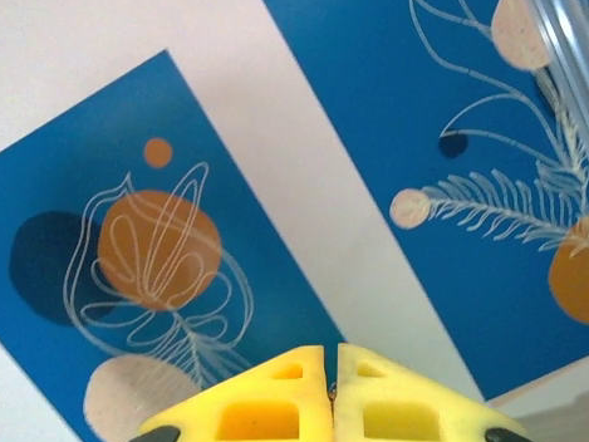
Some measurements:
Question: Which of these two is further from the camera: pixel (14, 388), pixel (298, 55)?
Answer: Pixel (14, 388)

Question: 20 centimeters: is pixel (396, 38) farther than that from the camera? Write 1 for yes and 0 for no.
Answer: 1

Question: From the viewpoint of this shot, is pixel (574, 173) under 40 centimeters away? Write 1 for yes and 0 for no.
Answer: 0

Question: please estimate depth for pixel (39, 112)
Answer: 60.1 centimeters

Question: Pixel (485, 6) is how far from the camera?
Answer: 52.6 centimeters

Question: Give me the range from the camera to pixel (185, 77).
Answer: 57.6 centimeters

